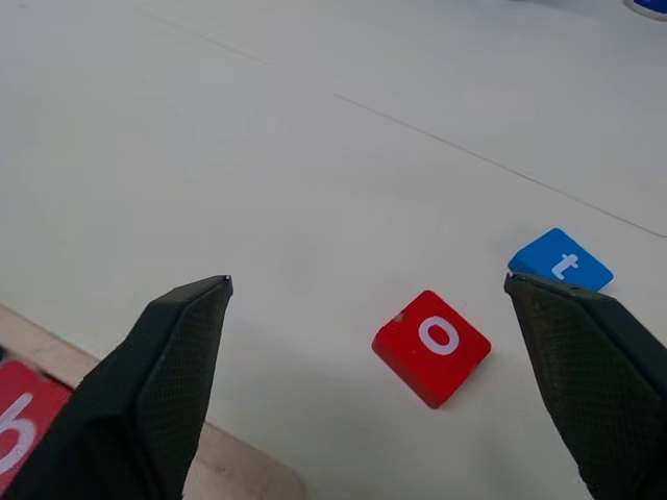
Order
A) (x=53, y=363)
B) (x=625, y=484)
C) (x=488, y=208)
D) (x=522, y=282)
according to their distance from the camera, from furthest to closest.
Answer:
(x=488, y=208) > (x=53, y=363) > (x=522, y=282) > (x=625, y=484)

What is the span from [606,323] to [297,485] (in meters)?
0.091

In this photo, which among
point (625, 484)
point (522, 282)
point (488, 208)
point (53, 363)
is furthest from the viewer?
point (488, 208)

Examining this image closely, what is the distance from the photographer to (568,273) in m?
0.173

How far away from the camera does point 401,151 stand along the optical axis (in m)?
0.223

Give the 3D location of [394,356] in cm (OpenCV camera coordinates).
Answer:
(2.3, 3.7, 14.3)

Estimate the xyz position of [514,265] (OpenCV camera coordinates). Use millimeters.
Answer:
(82, 7, 180)

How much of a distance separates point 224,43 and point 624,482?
0.943 feet

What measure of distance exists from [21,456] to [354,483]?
0.302 ft

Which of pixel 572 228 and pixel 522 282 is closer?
pixel 522 282

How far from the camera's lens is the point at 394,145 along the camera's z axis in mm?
225

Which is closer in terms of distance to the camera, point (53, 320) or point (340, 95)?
point (53, 320)

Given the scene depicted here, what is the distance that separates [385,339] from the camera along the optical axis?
144mm

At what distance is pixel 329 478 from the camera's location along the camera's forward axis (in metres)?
0.123

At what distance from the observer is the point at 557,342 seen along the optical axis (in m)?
0.082

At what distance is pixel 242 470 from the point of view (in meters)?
0.117

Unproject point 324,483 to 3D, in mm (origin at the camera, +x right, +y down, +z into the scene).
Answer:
(-1, 70, 122)

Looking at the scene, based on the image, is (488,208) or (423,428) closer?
(423,428)

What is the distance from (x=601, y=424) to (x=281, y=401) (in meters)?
0.091

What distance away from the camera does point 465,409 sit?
5.63 inches

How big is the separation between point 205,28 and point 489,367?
0.877 ft

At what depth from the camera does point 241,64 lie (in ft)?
0.826

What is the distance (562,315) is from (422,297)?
0.253 feet
